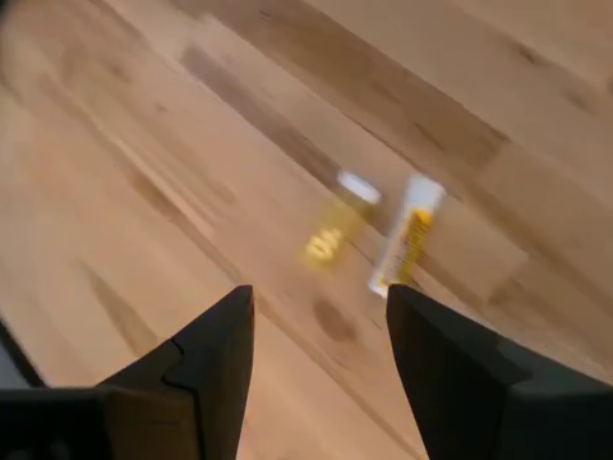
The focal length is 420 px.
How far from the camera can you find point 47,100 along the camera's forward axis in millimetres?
372

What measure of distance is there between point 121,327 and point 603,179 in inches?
13.83

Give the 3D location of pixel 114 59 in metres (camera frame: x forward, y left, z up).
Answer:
(0.341, 0.163, 0.144)

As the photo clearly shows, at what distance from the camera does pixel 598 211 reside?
22.2cm

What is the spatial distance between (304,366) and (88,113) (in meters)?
0.28

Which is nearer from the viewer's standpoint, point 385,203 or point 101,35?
point 385,203

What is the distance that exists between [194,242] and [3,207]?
238 millimetres

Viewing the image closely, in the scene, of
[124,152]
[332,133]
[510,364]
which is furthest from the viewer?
[124,152]

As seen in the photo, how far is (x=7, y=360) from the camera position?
0.40 metres

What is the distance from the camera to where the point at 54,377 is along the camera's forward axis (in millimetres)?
375

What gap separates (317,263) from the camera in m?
0.28

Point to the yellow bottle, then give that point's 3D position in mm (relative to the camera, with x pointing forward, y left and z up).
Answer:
[326, 239], at (274, -13, -6)

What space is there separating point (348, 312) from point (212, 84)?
0.19 m

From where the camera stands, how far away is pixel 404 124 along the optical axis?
10.06 inches

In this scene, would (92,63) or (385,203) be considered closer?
(385,203)

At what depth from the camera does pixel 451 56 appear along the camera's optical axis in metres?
0.24

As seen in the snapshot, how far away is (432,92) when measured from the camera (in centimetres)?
24.9

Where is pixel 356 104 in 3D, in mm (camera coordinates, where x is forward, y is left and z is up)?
(266, -32, 80)

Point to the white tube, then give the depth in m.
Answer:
(408, 235), 0.250 m
